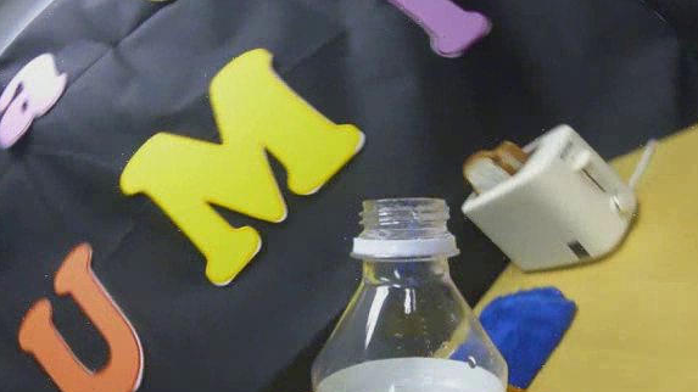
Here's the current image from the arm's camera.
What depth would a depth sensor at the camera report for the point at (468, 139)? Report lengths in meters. Depth: 0.599m.
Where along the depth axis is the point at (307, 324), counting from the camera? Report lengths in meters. Roughly 0.523m.
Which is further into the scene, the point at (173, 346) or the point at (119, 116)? Farther: the point at (119, 116)
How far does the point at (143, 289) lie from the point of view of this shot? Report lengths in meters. Approximately 0.539m.
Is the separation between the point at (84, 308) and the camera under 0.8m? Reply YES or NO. YES
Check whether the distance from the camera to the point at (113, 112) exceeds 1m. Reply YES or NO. NO
